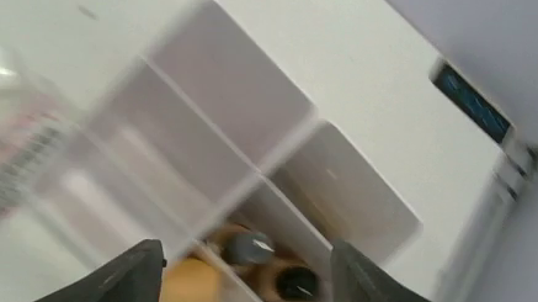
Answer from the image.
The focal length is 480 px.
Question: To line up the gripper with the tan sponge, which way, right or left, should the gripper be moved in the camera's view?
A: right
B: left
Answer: B: left

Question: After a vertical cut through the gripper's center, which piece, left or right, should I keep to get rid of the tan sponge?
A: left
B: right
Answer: B: right

